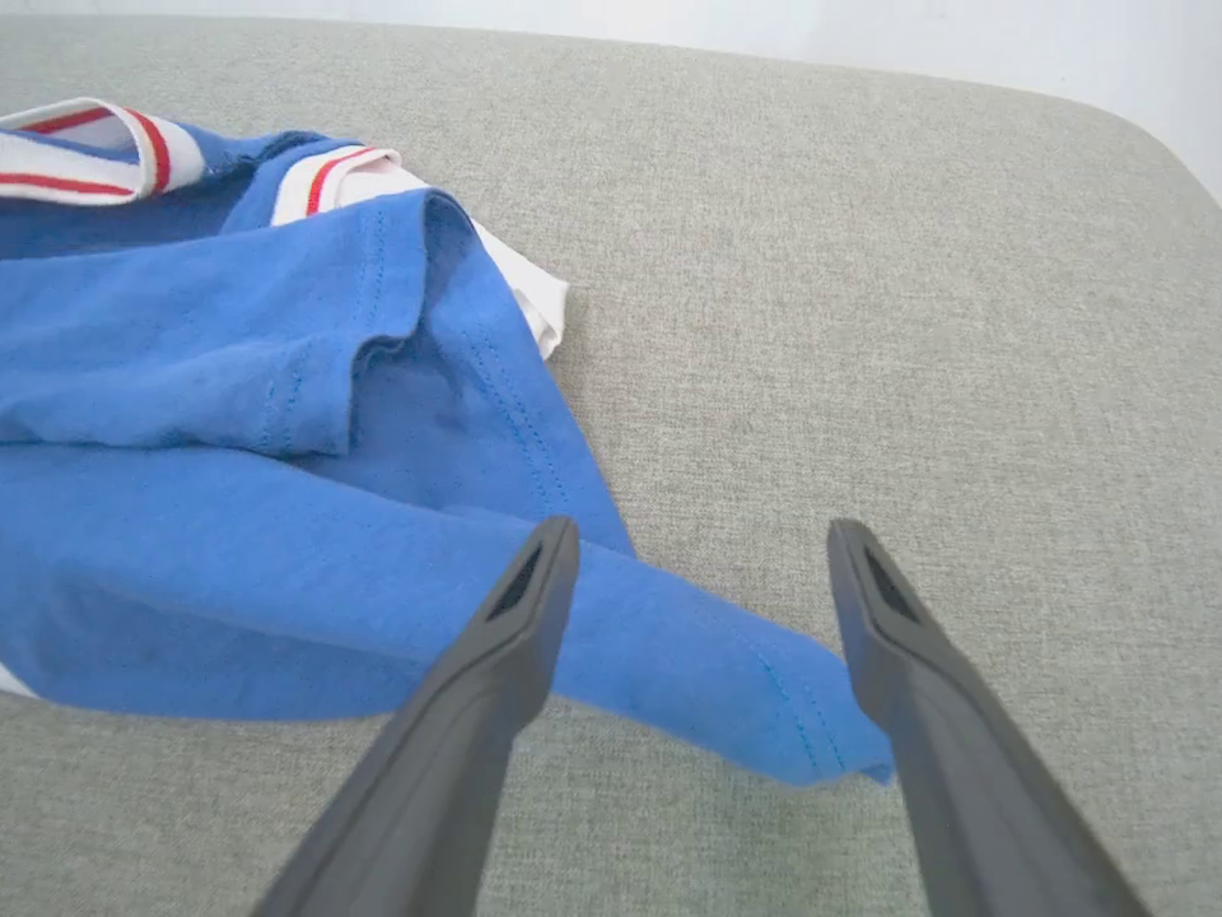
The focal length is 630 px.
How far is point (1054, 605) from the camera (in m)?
0.179
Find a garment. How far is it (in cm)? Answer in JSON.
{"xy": [242, 447], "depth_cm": 14.0}
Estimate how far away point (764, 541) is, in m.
0.180
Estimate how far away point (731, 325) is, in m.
0.222
